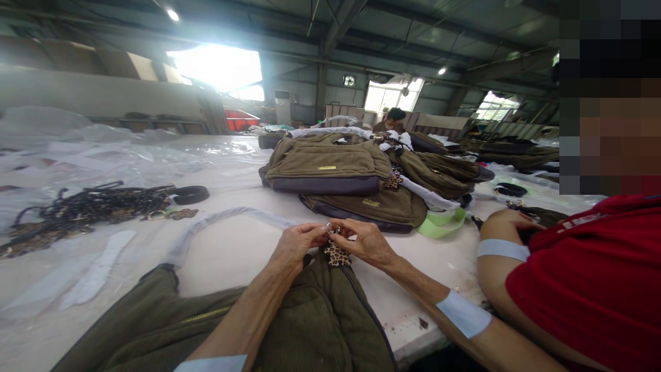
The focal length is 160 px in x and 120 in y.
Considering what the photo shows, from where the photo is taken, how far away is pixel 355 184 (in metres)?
0.371

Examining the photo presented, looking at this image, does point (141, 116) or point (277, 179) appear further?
point (141, 116)

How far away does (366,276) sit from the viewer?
0.296 m

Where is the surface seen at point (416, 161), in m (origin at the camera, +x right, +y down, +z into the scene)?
(0.249, -0.089, 0.472)

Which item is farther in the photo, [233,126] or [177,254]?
[233,126]

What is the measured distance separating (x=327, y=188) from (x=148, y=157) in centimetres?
83.6

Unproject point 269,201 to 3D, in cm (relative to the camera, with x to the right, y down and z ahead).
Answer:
(-19.9, 7.1, 51.4)

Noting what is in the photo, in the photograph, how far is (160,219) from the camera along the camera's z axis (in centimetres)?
40.6

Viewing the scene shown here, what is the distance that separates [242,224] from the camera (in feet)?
1.265

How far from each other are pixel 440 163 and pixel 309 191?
16.02 inches

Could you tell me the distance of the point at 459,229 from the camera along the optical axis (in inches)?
17.51

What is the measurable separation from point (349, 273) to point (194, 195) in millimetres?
523

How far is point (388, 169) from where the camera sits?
1.291 feet

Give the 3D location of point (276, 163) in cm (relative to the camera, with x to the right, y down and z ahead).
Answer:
(-15.4, -7.7, 45.0)

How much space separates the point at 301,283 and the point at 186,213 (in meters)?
0.399

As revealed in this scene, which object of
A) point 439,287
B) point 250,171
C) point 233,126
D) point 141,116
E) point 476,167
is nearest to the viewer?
point 439,287

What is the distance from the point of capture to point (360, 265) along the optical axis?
0.313 metres

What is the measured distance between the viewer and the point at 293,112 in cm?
636.8

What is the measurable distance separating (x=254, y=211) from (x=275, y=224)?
0.087 m

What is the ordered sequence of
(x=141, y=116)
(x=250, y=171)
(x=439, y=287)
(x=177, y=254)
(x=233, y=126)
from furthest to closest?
(x=233, y=126), (x=141, y=116), (x=250, y=171), (x=177, y=254), (x=439, y=287)

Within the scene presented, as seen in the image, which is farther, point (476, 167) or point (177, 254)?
point (476, 167)

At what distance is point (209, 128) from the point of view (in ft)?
6.713

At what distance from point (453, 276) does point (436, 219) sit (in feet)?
0.601
